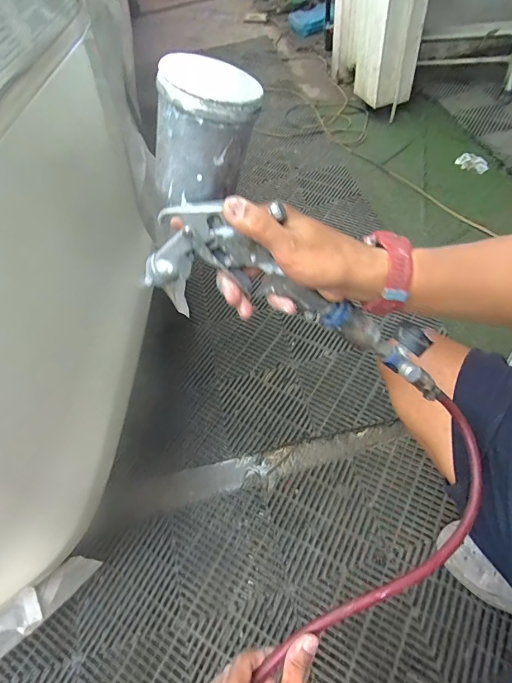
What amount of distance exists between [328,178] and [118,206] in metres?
0.87

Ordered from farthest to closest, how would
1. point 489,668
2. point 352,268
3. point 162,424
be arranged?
point 162,424 > point 489,668 > point 352,268

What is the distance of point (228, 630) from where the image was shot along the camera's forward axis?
69.9 cm

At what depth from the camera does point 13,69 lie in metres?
0.43

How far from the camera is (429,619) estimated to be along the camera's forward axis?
0.66 metres

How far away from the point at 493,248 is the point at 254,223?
0.22 m

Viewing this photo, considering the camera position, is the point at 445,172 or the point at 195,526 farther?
the point at 445,172

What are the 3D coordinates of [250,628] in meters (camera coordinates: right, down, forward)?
(-0.011, 0.516, 0.692)

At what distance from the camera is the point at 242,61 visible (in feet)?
6.07

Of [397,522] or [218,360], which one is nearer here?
[397,522]

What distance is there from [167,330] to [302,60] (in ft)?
5.97

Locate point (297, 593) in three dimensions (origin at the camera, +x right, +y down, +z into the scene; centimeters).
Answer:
(7.6, 46.7, 71.3)

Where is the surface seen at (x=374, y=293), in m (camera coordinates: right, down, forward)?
(0.107, -0.043, 0.346)

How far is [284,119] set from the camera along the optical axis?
166.1 cm

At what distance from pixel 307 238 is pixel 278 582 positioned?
681mm

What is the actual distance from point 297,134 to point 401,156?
0.42 meters

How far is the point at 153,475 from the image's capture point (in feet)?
2.76

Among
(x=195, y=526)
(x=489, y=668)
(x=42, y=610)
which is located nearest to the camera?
(x=42, y=610)

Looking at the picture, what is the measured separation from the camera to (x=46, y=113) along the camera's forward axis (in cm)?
58.9

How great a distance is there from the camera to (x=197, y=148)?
297 millimetres

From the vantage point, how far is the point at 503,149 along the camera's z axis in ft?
4.32

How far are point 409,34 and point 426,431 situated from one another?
150.6 centimetres

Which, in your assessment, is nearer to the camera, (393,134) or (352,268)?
(352,268)
